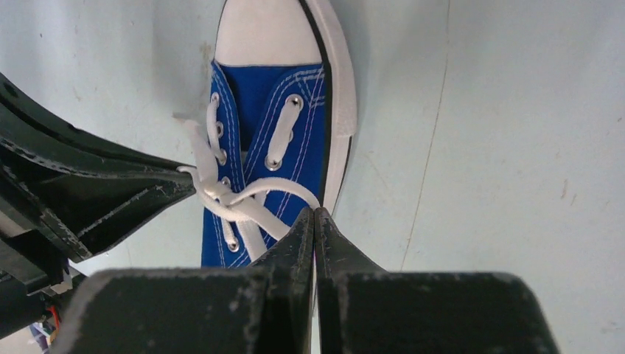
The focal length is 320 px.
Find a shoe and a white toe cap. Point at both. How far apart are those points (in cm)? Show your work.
Shoe: at (267, 172), depth ≈ 17.6 cm
White toe cap: at (265, 37), depth ≈ 16.5 cm
Difference in the image plane ≈ 7.1 cm
Depth difference = 17.6 - 16.5 = 1.1 cm
Total distance = √(difference in the image plane² + depth difference²) = √(7.1² + 1.1²) = 7.2 cm
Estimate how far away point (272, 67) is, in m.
0.168
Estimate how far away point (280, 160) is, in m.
0.173
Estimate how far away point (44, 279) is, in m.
0.160
